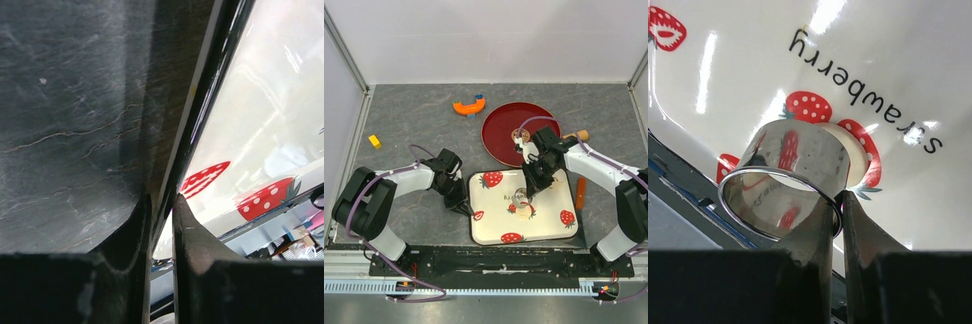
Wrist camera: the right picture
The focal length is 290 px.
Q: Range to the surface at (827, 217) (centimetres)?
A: It's 10.5 cm away.
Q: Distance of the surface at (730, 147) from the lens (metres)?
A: 0.259 m.
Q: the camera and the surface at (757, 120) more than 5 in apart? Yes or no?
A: yes
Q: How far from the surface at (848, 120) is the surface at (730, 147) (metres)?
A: It comes to 0.119 m.
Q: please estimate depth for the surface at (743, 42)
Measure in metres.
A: The depth is 0.193 m.
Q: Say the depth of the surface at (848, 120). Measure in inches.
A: Maybe 7.3 in.
